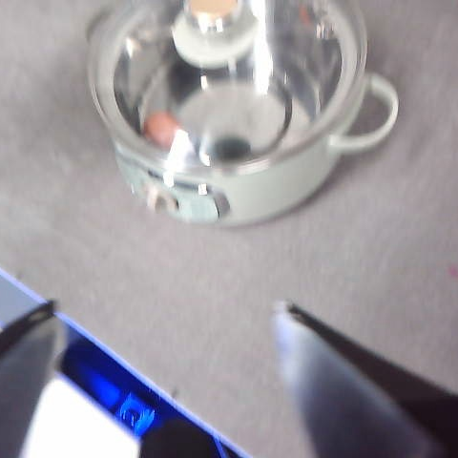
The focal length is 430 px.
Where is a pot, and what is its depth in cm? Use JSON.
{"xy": [257, 196], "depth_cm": 38.0}
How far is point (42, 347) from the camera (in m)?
0.113
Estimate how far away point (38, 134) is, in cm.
55.5
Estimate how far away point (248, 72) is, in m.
0.480
